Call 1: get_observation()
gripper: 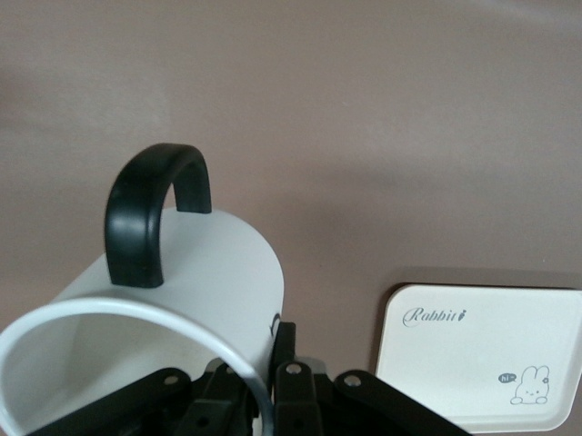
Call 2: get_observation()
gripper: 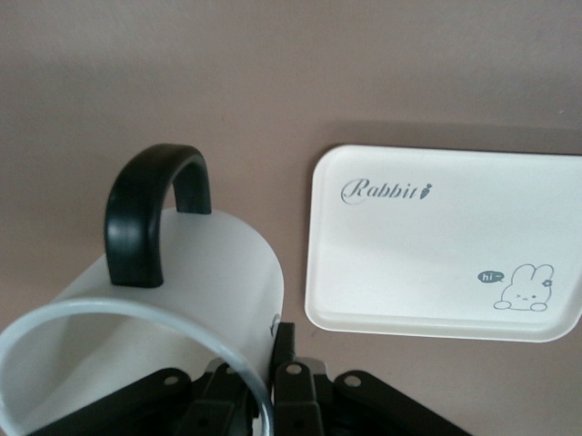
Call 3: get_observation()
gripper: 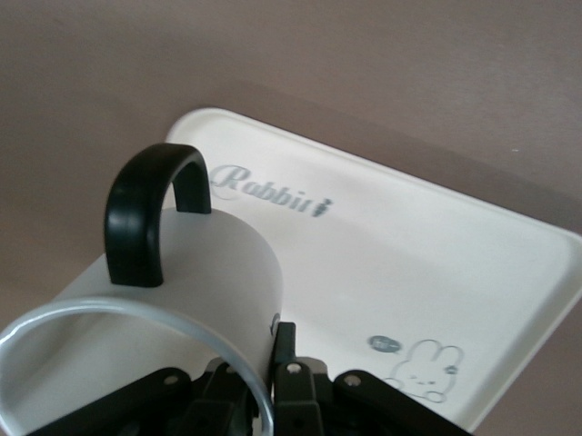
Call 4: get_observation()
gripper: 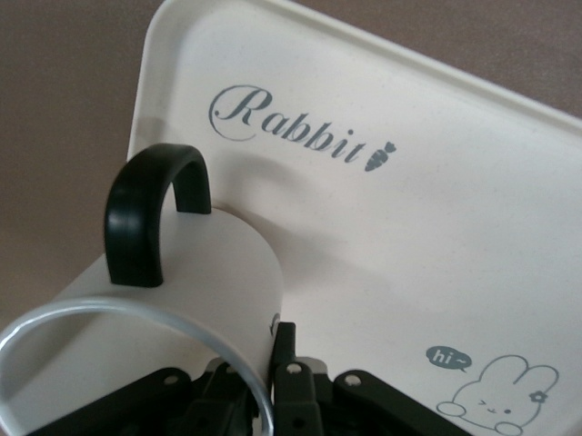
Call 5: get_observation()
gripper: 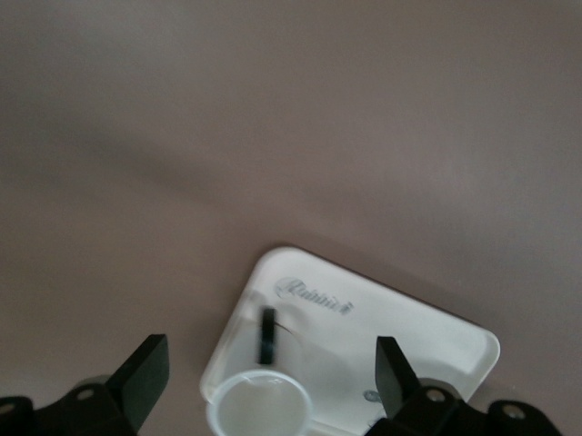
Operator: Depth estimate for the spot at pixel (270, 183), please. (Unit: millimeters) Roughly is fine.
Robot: 350mm
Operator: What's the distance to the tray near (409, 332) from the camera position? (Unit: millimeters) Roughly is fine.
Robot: 406mm
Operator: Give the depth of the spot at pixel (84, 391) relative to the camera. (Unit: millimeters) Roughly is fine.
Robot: 105mm
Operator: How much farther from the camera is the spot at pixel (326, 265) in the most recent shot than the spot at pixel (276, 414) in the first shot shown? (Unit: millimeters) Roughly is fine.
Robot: 285mm
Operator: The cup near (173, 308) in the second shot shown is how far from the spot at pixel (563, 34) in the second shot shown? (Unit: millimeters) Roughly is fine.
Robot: 358mm
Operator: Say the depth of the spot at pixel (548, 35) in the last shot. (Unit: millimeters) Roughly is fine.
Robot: 322mm
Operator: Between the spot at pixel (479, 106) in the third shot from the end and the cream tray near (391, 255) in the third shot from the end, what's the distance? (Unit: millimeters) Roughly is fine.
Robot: 115mm
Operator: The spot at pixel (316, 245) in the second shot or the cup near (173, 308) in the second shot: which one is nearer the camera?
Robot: The cup near (173, 308) in the second shot
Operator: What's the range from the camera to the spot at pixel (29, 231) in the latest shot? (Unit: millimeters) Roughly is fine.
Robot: 350mm
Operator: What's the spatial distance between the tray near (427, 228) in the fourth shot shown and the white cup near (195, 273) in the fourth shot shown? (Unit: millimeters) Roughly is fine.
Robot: 116mm
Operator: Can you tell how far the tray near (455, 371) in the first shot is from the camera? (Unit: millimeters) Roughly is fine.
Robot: 483mm
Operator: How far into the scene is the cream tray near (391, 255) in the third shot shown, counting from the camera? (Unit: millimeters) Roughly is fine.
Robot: 261mm
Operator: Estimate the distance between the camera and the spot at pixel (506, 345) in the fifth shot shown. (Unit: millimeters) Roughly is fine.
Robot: 420mm
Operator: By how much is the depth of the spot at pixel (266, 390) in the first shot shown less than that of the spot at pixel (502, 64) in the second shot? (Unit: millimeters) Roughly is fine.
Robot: 180mm
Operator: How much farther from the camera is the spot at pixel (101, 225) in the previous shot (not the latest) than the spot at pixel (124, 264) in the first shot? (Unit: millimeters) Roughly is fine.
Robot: 91mm
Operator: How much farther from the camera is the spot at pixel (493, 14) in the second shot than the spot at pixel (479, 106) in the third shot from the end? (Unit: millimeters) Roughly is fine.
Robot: 60mm
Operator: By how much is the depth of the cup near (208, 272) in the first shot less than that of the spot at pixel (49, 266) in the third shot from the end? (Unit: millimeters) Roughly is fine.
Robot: 159mm
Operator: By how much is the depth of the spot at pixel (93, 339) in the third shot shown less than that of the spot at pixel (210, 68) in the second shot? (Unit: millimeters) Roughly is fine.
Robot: 149mm
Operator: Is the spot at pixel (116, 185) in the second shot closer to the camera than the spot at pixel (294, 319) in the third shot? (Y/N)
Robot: Y
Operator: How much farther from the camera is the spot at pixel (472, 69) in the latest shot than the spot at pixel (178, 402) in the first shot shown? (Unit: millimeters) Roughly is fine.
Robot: 221mm
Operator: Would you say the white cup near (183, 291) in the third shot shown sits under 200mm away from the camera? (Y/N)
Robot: Y
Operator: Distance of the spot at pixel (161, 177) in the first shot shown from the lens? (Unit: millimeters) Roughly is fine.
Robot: 114mm
